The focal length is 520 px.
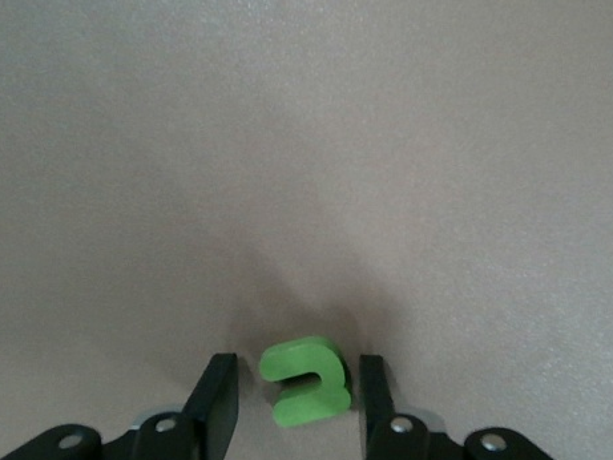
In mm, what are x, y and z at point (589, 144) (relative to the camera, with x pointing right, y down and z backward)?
(84, -25, -147)

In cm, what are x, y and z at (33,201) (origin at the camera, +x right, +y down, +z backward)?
(-8.2, -0.9, -15.8)

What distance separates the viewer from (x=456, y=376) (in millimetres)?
156

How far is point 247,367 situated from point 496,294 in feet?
0.26

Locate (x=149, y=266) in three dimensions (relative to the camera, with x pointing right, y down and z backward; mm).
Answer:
(-47, 11, -158)

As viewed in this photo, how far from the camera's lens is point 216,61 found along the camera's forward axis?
0.495 ft

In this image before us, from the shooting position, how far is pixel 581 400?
15.5 centimetres

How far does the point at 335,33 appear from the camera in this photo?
14.8 centimetres

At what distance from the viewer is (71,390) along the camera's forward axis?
164mm

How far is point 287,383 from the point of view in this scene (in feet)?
0.52

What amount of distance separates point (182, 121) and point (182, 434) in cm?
8.6

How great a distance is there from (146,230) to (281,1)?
7.9 cm

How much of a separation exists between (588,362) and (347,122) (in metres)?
0.10

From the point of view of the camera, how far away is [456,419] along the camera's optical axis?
158 mm

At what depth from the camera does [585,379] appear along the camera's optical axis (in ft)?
0.51

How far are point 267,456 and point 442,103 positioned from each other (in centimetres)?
12.0

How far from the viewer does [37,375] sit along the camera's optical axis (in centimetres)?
16.4
